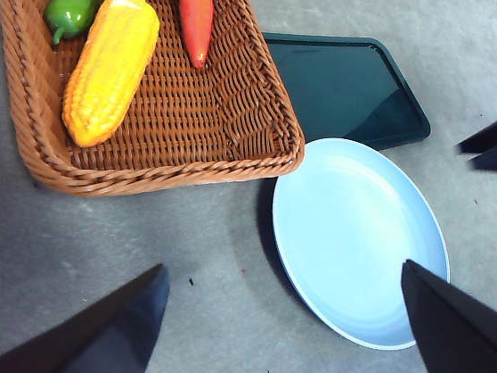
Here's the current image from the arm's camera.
Should the gripper move to the right or to the left in order to line up with the corn at (111, 68)?
[A] right [B] left
=> [B] left
Considering only vertical motion in the image, which direction moves the gripper away from the corn at (111, 68)?
[A] down [B] up
=> [A] down
